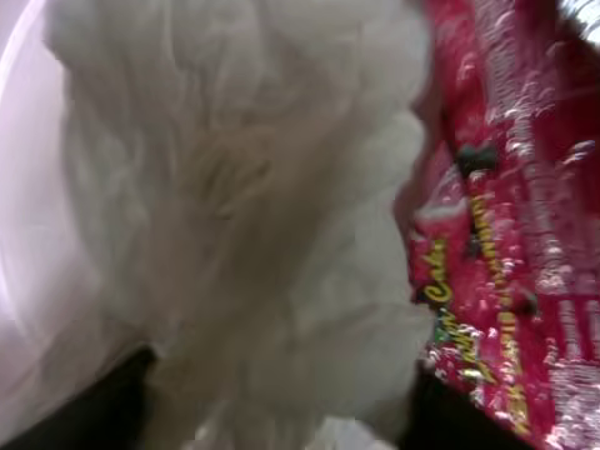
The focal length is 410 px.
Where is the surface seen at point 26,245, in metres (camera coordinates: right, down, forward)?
(-0.069, 0.005, 0.098)

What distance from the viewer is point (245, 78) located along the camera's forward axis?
8.4 centimetres

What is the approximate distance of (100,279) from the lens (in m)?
0.101

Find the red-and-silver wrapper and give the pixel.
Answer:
(536,188)

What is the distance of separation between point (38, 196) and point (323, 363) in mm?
80

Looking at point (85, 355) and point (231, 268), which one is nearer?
point (231, 268)

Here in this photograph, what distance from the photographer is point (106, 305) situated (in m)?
0.101

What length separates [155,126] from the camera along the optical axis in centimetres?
9.0

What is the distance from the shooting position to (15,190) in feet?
0.312

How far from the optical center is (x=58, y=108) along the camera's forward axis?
3.66 inches

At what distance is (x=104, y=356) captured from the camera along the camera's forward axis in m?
0.100

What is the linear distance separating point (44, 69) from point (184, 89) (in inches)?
1.38

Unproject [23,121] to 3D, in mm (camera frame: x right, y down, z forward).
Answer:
(-66, -24, 92)

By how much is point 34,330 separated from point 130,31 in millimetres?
79

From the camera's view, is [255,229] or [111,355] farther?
[111,355]

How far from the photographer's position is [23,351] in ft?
0.330

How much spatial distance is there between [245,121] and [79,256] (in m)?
0.056
